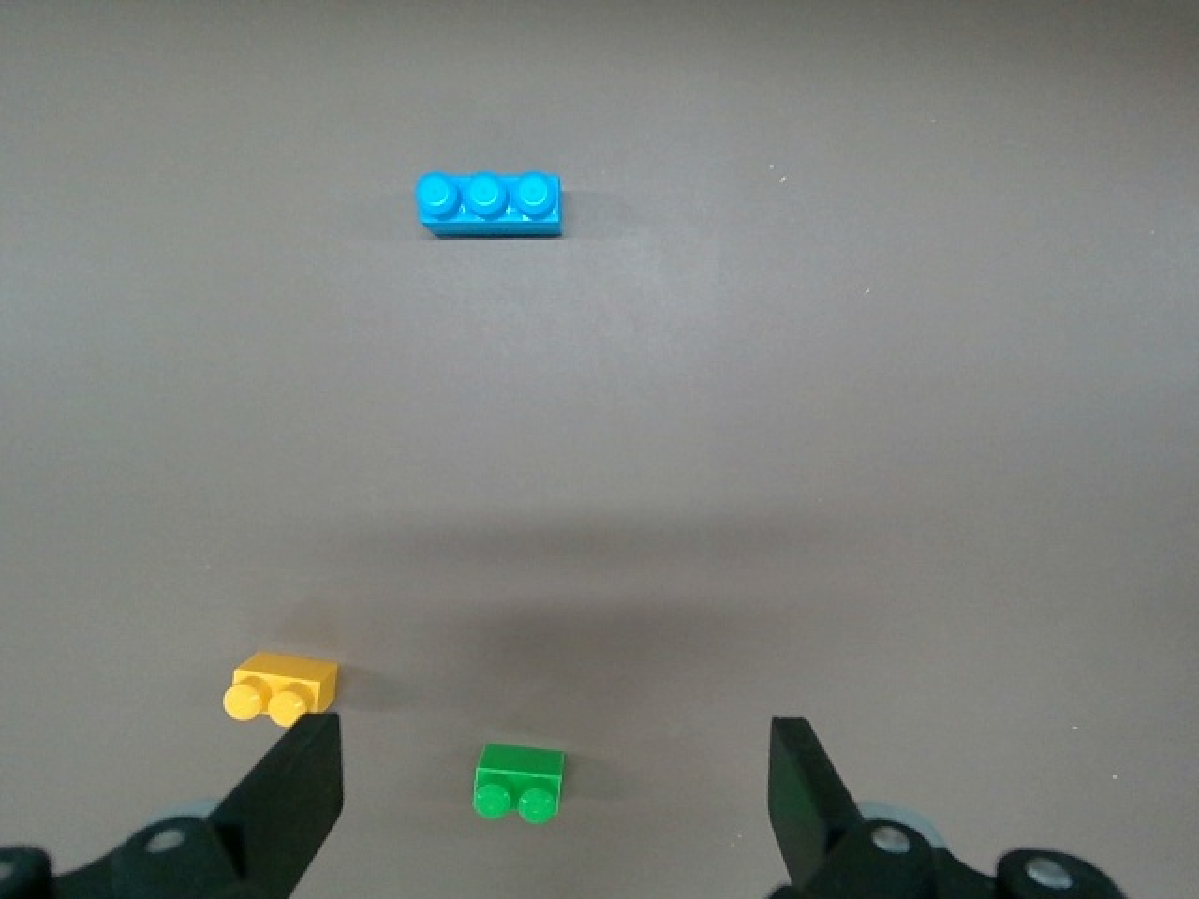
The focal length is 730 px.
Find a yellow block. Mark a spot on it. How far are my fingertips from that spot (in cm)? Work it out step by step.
Where the fingertips would meet: at (559, 732), depth ≈ 16.4 cm
Yellow block: at (276, 684), depth ≈ 51.8 cm
Ahead = object depth - fingertip depth = 51.8 - 16.4 = 35.4 cm
Right of the fingertips ≈ -22.6 cm
Down from the fingertips ≈ 10.1 cm
Straight-line distance = √(ahead² + right² + down²) = √(35.4² + (-22.6)² + 10.1²) = 43.2 cm
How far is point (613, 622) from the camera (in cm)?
55.7
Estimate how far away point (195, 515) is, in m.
0.545
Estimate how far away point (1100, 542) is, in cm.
55.2
